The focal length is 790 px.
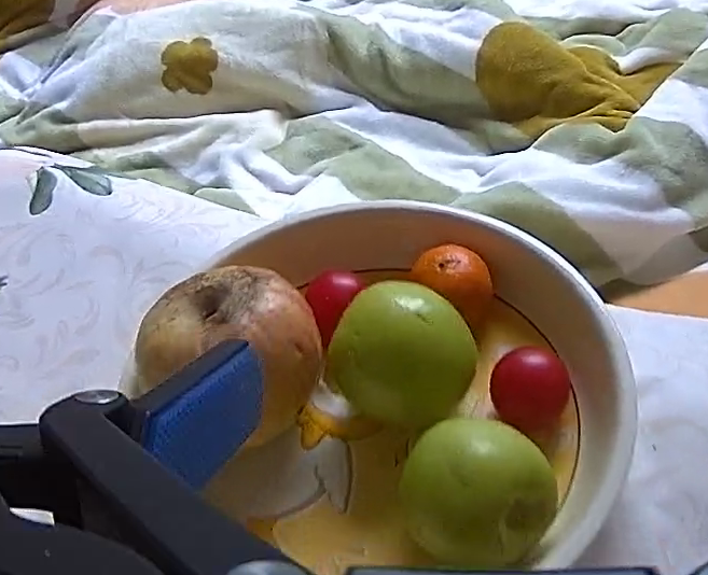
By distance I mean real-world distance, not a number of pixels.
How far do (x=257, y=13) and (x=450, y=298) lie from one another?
554 millimetres

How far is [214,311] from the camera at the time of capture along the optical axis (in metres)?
0.288

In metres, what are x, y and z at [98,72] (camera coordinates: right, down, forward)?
(-0.269, -0.210, 0.780)

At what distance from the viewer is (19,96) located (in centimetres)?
86.0

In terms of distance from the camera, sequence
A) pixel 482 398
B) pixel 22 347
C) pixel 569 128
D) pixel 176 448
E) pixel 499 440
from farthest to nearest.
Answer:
1. pixel 569 128
2. pixel 22 347
3. pixel 482 398
4. pixel 499 440
5. pixel 176 448

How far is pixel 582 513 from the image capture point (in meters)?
0.253

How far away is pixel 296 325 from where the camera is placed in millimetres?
287

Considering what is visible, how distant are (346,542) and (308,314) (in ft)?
0.278

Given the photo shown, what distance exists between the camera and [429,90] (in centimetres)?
71.2

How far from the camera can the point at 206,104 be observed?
761 mm

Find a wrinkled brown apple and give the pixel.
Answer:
(224,327)

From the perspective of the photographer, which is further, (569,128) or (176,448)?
(569,128)

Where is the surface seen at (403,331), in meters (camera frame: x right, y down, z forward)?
(0.017, 0.015, 0.286)

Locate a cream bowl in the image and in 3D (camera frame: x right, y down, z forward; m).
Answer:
[612, 349], at (0.094, 0.024, 0.285)

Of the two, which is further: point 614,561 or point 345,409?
point 345,409

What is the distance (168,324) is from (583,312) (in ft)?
0.512

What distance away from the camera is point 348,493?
0.979 feet

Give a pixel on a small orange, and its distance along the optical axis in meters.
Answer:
[453,279], 0.320 meters

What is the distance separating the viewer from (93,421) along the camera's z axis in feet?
0.312

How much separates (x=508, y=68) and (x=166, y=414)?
624 millimetres
